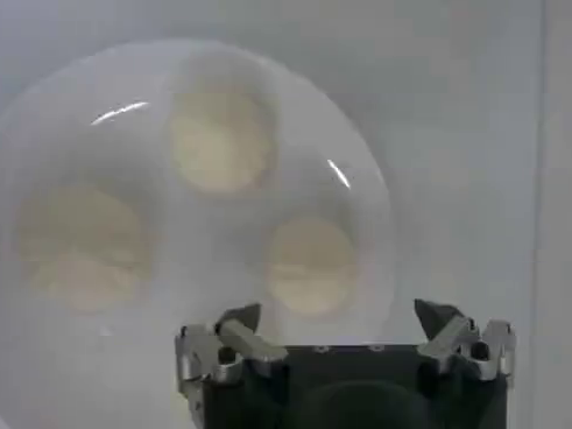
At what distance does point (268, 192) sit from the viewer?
31.4 centimetres

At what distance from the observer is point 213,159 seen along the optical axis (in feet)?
0.99

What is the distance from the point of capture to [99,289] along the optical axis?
27.9 cm

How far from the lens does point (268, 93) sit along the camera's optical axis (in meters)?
0.30

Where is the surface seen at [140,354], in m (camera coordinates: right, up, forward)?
(-0.106, -0.102, 0.285)

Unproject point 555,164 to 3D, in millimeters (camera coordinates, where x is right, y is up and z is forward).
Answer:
(307, 57, 404)

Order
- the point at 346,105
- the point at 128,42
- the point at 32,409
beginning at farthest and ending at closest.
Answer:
1. the point at 346,105
2. the point at 128,42
3. the point at 32,409

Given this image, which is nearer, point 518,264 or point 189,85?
point 189,85

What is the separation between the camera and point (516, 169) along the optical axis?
39.2 cm

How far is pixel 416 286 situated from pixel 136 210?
25.3cm

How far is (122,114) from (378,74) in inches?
8.71

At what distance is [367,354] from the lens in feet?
0.41

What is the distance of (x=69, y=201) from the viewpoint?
27.3 cm

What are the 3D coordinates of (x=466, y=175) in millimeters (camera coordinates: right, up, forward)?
(186, 40, 374)

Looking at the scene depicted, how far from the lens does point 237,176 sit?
308 millimetres

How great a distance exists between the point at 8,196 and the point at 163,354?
14.8 centimetres

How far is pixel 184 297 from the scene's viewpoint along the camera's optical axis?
295mm

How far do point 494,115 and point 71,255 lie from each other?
409mm

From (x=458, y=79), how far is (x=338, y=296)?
25.1cm

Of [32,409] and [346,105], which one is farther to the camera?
[346,105]

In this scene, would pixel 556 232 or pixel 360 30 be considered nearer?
pixel 360 30

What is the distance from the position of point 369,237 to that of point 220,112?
0.531 feet

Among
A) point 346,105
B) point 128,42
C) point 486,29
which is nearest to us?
point 128,42
